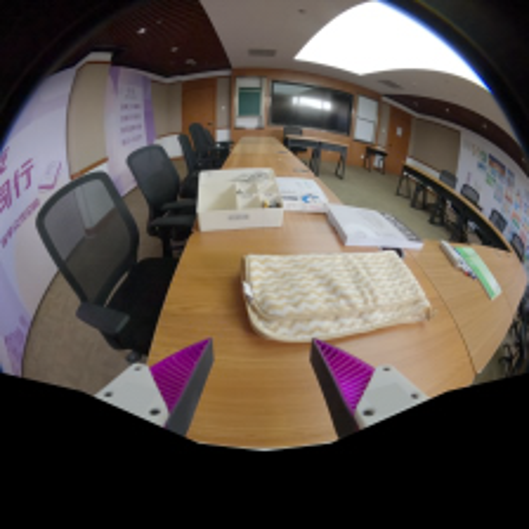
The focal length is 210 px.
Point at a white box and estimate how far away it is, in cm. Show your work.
Position in the image: (230, 199)
Opposite edges: (198, 201), (279, 196)
Size in the image = √((279 − 198)² + (201 − 196)²) = 81 px
Actual size ≈ 21.9 cm
Depth = focal length × actual size / size in the image = 210 × 21.9 / 81 = 56.8 cm
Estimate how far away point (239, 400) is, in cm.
21.1
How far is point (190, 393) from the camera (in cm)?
8.7
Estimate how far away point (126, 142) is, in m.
2.43
